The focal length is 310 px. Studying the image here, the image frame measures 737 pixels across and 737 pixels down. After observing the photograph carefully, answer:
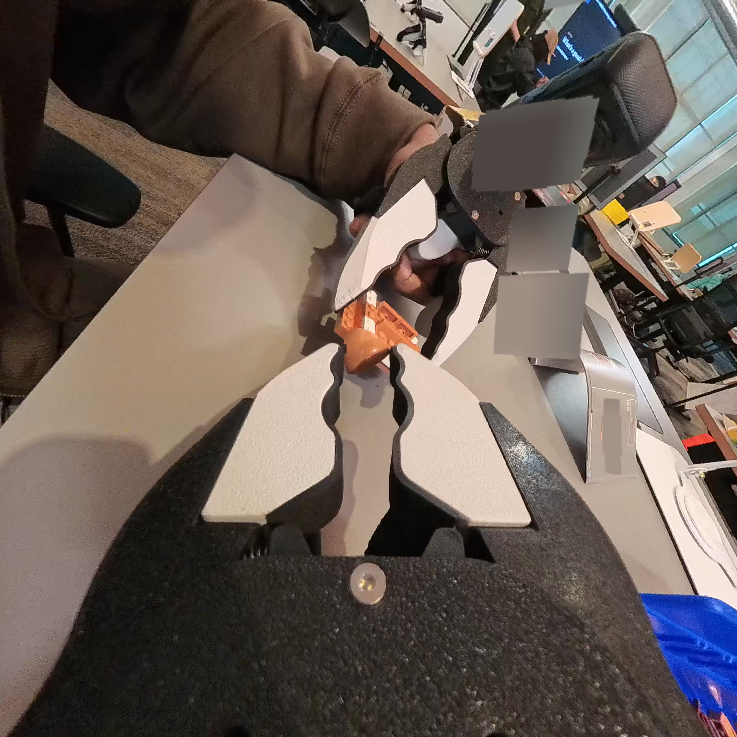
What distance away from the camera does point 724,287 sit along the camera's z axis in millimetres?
2924

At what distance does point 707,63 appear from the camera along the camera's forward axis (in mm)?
4803

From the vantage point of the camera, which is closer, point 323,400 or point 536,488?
point 536,488

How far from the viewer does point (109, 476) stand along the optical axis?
0.419 ft

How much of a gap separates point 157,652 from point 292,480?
3.3 centimetres

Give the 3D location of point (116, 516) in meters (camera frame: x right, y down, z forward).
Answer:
(-0.100, 0.059, 0.123)

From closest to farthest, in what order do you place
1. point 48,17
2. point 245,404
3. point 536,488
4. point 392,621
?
point 392,621
point 536,488
point 245,404
point 48,17

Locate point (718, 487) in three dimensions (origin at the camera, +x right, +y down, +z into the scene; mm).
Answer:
(1428, 482, 1267)

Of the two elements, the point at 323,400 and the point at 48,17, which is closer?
the point at 323,400

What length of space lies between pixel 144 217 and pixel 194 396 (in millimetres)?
1316

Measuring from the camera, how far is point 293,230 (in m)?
0.262

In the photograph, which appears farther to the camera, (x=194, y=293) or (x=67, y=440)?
(x=194, y=293)

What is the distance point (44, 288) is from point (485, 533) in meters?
0.351

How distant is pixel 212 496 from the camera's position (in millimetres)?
67

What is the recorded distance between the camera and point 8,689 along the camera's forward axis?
0.093 m

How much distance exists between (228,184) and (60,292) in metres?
0.167

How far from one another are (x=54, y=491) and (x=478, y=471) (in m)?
0.153

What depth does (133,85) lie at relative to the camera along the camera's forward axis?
0.241m

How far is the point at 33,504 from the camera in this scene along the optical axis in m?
0.113

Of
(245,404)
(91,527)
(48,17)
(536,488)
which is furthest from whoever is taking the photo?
(48,17)

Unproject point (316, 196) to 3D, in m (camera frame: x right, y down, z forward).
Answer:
(-0.052, -0.171, 0.306)

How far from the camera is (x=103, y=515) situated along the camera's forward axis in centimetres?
12.1

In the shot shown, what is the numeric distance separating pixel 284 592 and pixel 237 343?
0.524 ft
